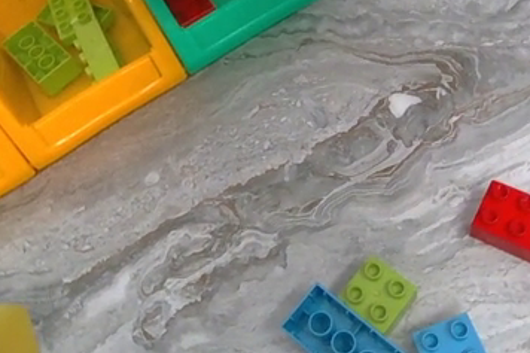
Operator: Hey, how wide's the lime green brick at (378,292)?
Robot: I'd put it at 0.033 m.
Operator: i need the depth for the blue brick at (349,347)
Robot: Looks like 0.309 m.
